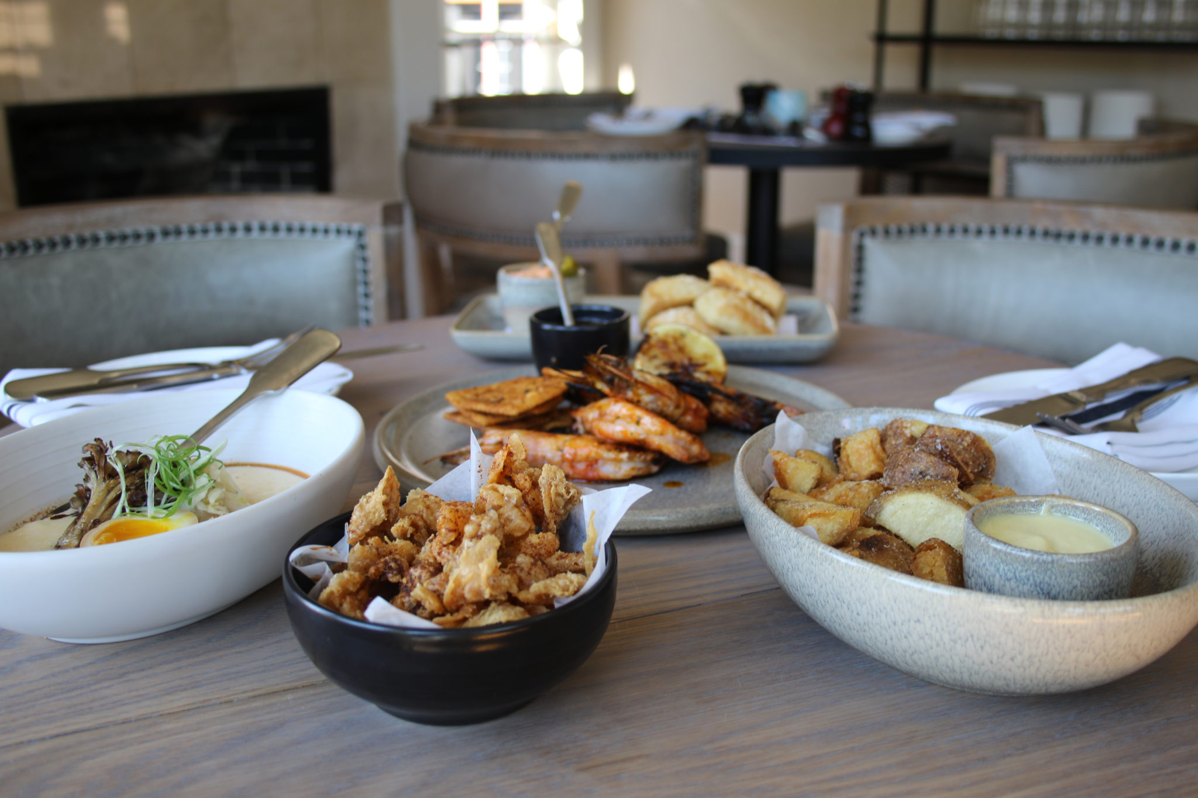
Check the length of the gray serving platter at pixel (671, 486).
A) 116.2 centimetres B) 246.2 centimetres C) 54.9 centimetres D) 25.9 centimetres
D

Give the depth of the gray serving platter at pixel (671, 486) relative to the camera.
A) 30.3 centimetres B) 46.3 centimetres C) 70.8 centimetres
C

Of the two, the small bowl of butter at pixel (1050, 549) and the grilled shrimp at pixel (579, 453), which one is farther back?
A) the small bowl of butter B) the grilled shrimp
B

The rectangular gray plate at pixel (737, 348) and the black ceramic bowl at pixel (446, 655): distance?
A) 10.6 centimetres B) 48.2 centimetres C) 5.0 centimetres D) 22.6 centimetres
B

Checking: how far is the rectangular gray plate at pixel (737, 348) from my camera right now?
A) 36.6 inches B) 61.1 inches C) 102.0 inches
A

